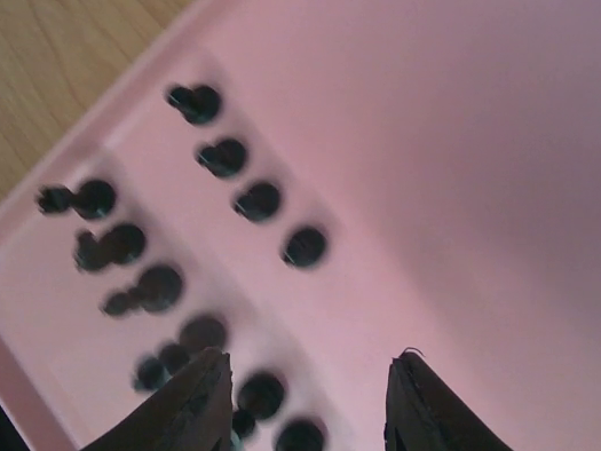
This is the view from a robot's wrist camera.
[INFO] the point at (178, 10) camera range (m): 0.175
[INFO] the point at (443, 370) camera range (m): 0.157
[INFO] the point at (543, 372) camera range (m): 0.149
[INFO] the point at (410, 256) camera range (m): 0.157
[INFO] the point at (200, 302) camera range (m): 0.179
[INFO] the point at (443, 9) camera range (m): 0.149
